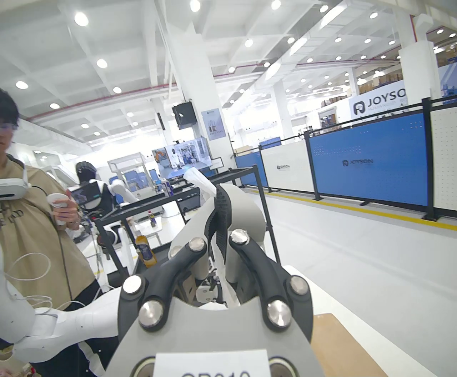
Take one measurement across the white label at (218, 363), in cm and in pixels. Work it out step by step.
True size ~ 3.4 cm
Endpoints: (155, 363), (268, 363)
Size in the image = 268 - 155 = 113 px
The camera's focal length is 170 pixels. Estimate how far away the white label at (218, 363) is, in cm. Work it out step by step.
Depth = focal length * true size / size in the image = 170 * 3.4 / 113 = 5.1 cm
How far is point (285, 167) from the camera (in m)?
3.155
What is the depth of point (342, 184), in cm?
236.0
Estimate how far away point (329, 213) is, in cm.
231.6
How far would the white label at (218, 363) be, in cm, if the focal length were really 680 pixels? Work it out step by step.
Depth = focal length * true size / size in the image = 680 * 3.4 / 113 = 20.5 cm
